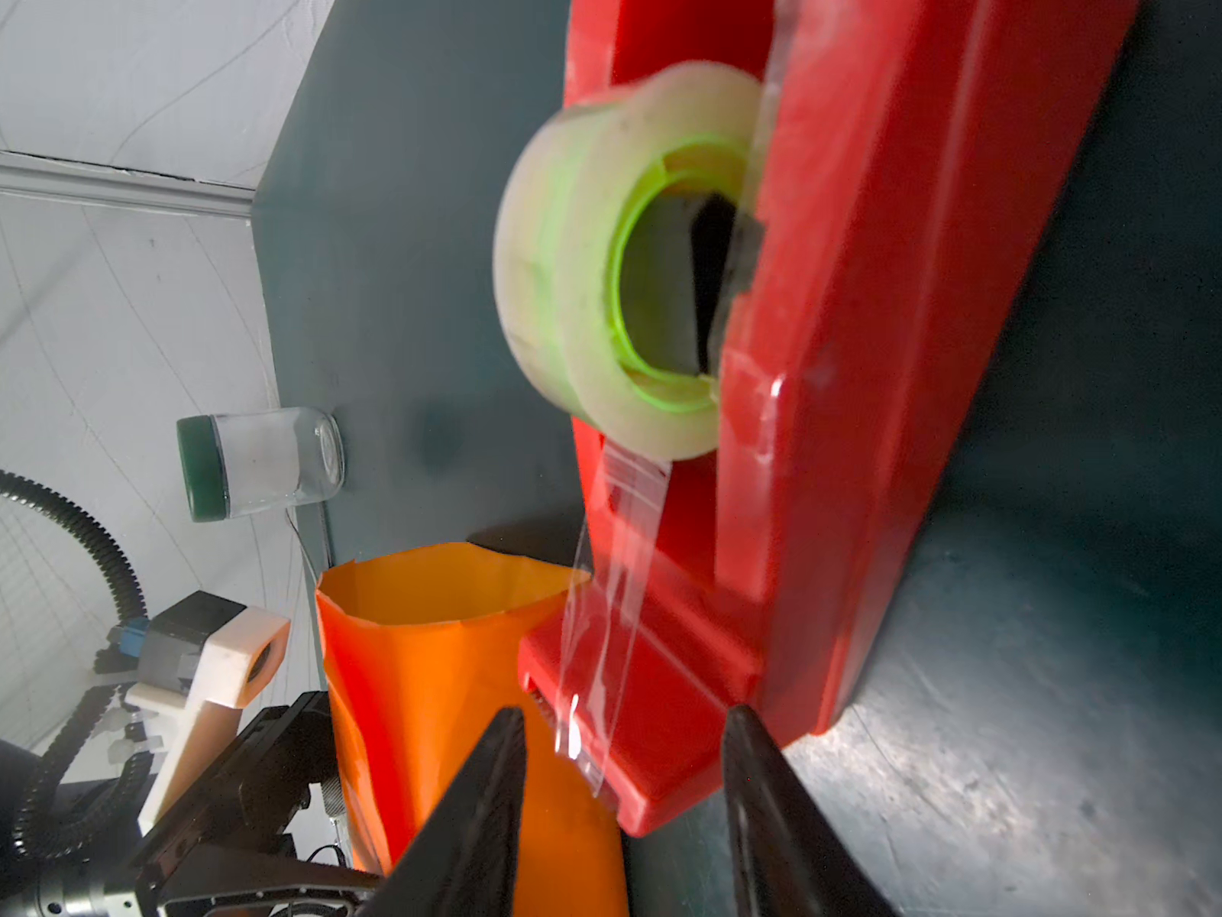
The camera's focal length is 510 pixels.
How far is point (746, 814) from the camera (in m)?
0.073
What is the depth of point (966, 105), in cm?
6.0
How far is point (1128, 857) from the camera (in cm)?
9.5
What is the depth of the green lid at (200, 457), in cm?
39.8
